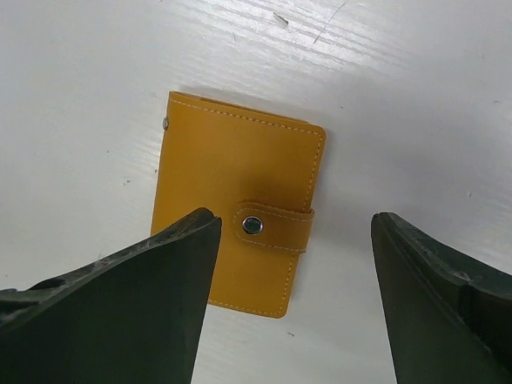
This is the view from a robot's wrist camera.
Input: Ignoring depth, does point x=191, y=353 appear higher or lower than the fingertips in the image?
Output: Point x=191, y=353 is lower in the image.
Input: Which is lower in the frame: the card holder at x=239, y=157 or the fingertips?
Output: The fingertips are lower in the frame.
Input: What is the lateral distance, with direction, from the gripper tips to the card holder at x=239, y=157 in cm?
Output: Roughly 2.7 centimeters to the left for the card holder.
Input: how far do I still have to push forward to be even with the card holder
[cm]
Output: About 4.4 centimeters, forward only.
